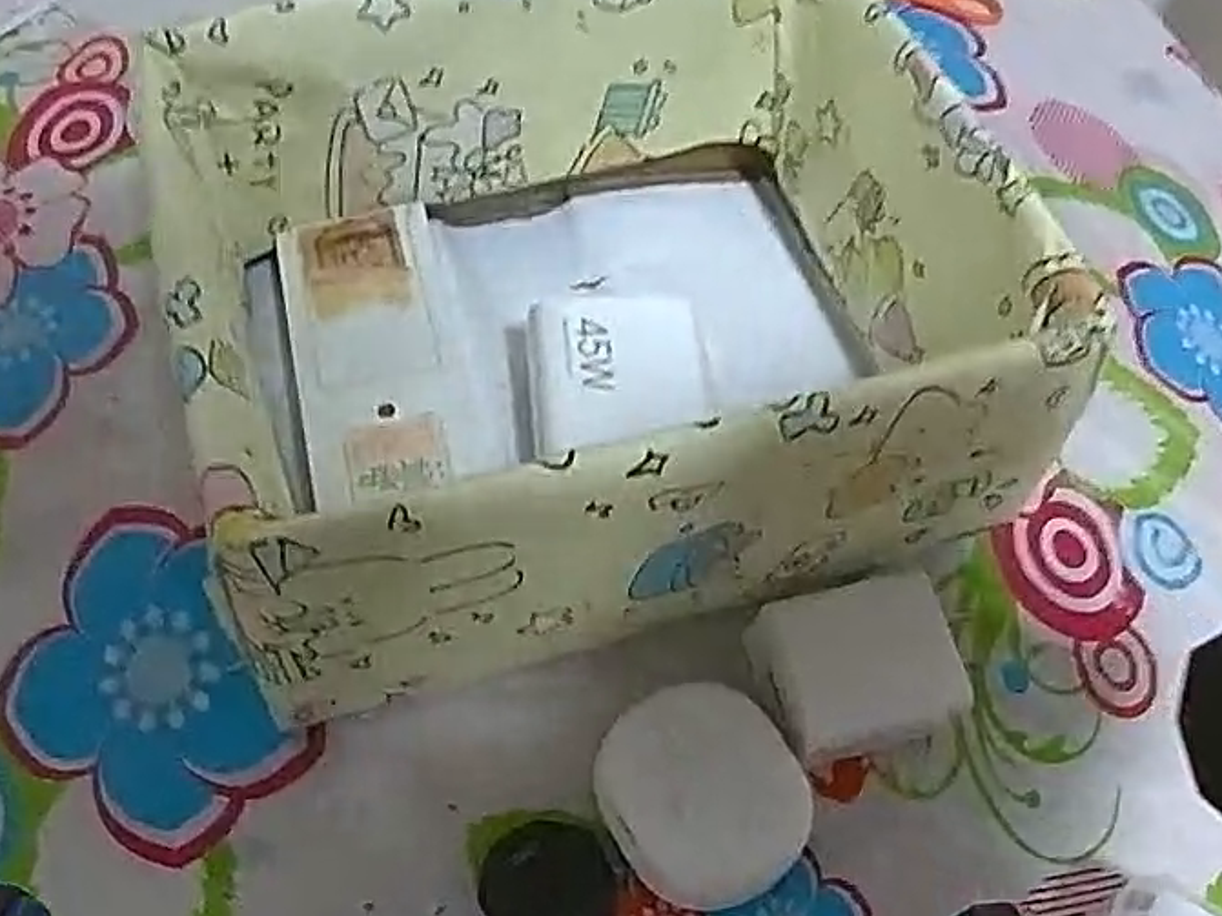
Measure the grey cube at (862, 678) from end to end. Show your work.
Real span ≈ 4.2 cm
Edges: (832, 588), (886, 751)
Span in the image = √((886 - 832)² + (751 - 588)²) = 172 px
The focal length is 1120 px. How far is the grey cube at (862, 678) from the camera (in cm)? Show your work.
Distance = focal length × real span / span in the image = 1120 × 4.2 / 172 = 27.3 cm
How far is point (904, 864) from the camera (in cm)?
26.2
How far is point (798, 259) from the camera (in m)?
0.337
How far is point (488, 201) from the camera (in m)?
0.329
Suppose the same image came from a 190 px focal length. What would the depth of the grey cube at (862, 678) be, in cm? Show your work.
Distance = focal length × real span / span in the image = 190 × 4.2 / 172 = 4.6 cm
